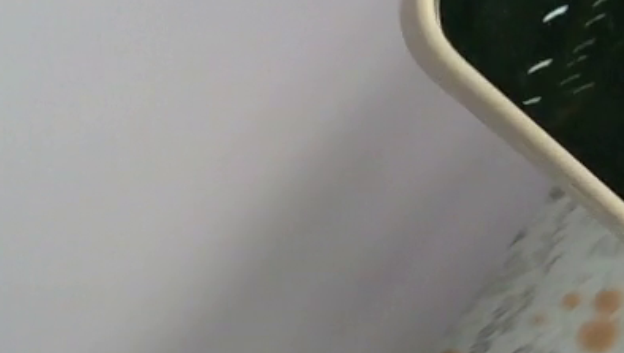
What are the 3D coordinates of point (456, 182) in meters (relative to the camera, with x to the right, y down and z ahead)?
(0.153, 0.007, 0.704)

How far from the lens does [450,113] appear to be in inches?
26.85

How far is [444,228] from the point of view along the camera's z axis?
70.4 centimetres

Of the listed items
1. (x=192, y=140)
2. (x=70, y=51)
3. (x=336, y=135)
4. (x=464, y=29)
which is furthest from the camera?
(x=336, y=135)

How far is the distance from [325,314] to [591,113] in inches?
21.05

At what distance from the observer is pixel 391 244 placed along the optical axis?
66.6cm

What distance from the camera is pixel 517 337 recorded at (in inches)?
26.11

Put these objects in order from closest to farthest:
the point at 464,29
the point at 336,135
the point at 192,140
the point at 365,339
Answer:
1. the point at 464,29
2. the point at 192,140
3. the point at 336,135
4. the point at 365,339

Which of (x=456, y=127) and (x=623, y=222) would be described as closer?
(x=623, y=222)

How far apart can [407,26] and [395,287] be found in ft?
1.903

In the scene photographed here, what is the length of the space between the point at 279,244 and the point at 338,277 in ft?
0.244

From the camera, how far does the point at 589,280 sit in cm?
65.9

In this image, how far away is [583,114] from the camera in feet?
0.390

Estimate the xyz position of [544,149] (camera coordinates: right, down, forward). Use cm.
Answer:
(4.1, -0.5, 11.6)

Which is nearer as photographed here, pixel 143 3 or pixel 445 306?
pixel 143 3

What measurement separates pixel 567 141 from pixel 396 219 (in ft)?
1.803

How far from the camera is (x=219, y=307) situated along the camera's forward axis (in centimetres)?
57.2

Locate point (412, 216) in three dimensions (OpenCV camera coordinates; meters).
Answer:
(0.102, 0.040, 0.676)

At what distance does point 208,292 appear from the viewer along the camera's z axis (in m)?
0.565

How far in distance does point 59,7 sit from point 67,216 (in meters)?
0.138

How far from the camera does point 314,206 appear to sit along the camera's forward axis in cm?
60.8

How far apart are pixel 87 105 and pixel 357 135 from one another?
0.230 metres
